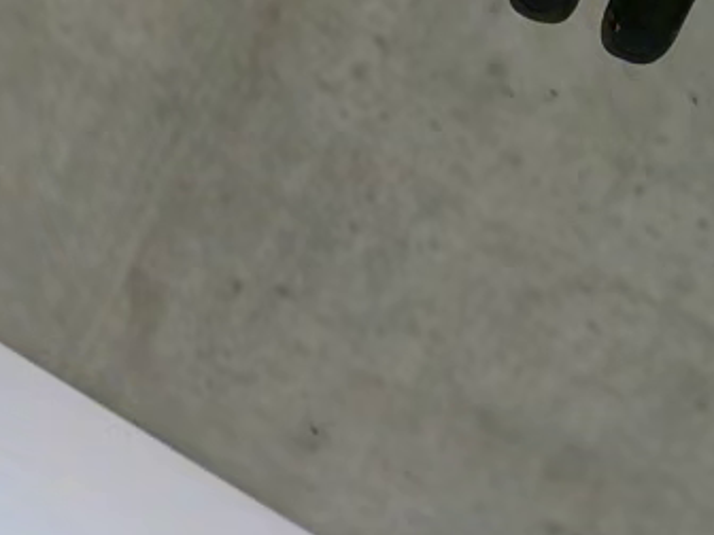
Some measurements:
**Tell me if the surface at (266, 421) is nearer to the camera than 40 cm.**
nope

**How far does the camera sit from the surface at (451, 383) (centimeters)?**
about 67.4 cm

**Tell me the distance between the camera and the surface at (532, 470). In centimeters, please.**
about 67.2 cm

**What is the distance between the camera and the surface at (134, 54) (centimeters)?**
about 68.1 cm

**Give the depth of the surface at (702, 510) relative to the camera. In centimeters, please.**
about 65.5 cm

